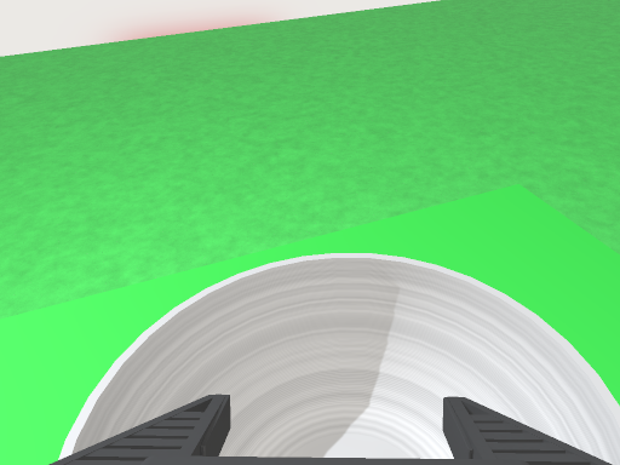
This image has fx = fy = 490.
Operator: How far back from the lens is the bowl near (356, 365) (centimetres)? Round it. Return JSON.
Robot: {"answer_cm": 20}
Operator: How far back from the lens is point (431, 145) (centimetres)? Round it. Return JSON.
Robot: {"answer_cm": 226}
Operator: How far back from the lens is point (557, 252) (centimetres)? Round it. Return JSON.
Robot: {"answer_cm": 27}
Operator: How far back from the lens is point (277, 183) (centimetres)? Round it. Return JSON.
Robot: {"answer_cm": 207}
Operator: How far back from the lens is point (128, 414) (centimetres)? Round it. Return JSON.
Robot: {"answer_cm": 15}
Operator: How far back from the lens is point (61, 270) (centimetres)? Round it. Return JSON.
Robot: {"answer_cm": 168}
